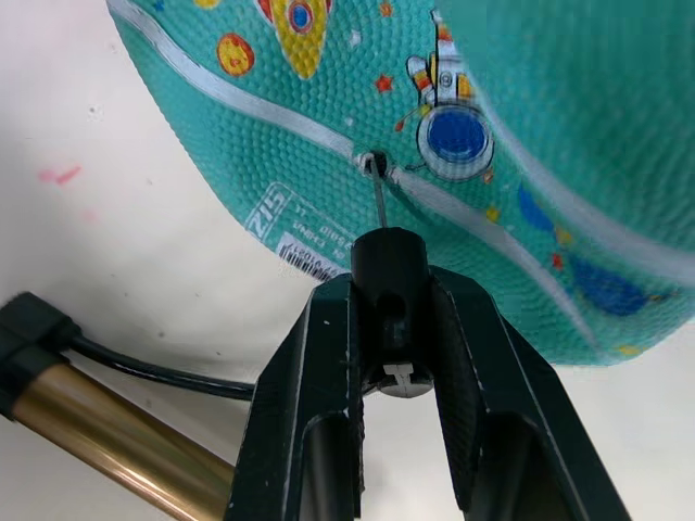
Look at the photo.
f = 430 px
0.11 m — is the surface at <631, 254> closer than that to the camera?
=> yes
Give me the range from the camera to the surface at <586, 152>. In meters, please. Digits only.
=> 0.067
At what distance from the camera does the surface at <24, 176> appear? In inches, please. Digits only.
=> 8.2
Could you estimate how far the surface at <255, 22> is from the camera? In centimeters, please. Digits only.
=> 10.2
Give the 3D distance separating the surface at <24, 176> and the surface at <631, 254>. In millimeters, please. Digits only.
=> 252
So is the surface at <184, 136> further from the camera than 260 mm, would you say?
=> no
